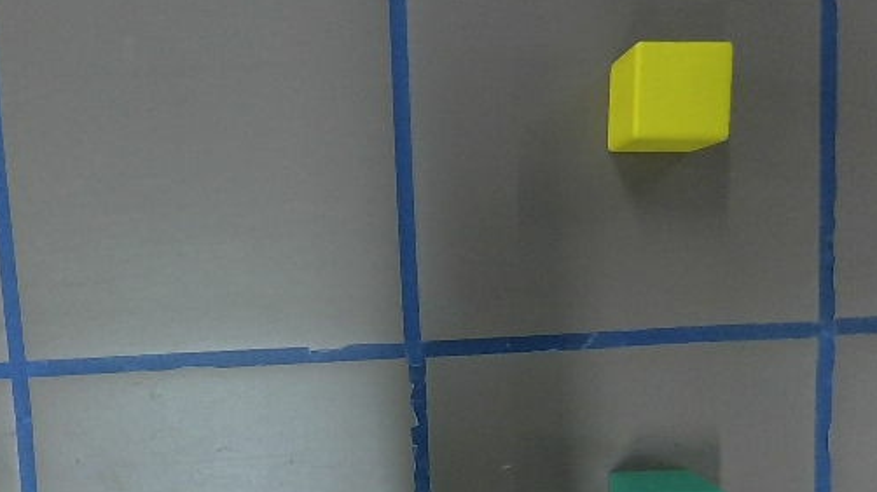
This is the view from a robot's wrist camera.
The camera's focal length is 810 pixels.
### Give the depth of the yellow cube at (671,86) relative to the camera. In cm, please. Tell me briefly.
Along the camera's viewing axis, the yellow cube at (671,86) is 41.8 centimeters out.

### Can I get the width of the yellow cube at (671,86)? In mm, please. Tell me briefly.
The width of the yellow cube at (671,86) is 61 millimeters.

